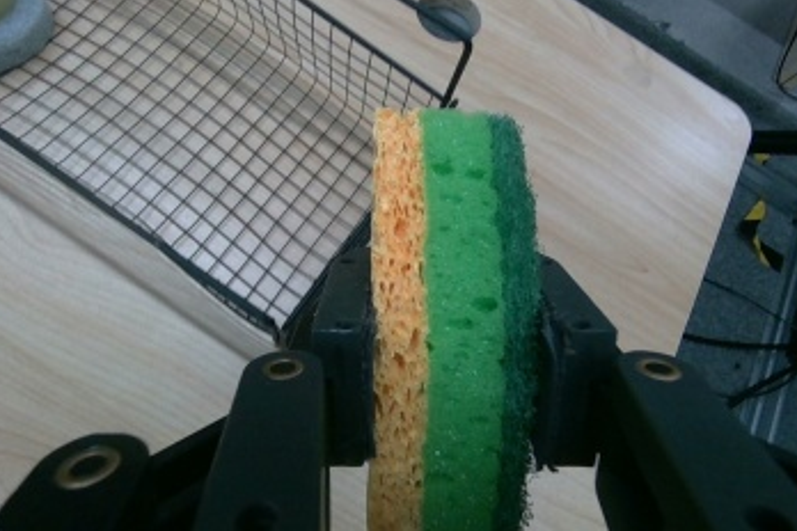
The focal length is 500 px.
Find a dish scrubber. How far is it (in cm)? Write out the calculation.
Position in the image: (452, 239)
Edge pixels: (375, 319), (533, 321)
Size in the image = sqrt((533 - 375)**2 + (321 - 319)**2) = 158 px
Actual size ~ 2.5 cm
Depth = focal length * actual size / size in the image = 500 * 2.5 / 158 = 7.9 cm
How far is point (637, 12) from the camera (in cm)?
121.7
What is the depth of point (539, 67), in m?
0.364
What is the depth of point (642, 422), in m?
0.061
